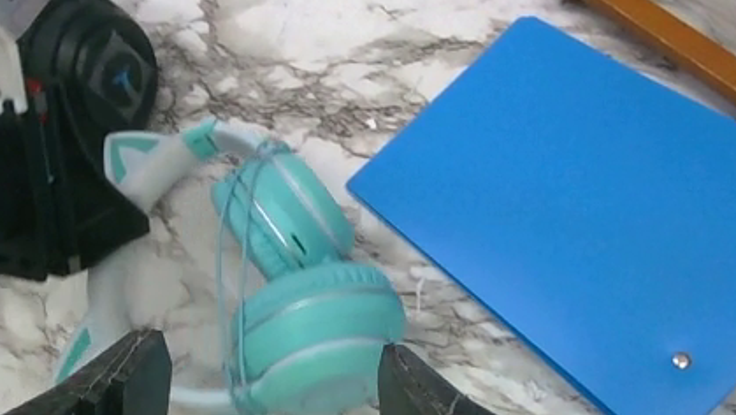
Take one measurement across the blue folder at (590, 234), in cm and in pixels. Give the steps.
Real size ≈ 16.0 cm
Edge pixels: (511, 327), (703, 105)
Size in the image = sqrt((703 - 511)^2 + (327 - 105)^2) = 294 px
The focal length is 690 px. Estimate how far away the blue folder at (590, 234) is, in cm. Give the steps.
Distance from the camera = focal length * real size / size in the image = 690 * 16.0 / 294 = 37.6 cm
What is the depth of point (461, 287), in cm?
38.4
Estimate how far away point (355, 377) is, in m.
0.310
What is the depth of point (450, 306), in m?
0.385
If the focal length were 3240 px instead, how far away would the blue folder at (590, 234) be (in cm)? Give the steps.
Distance from the camera = focal length * real size / size in the image = 3240 * 16.0 / 294 = 176.3 cm
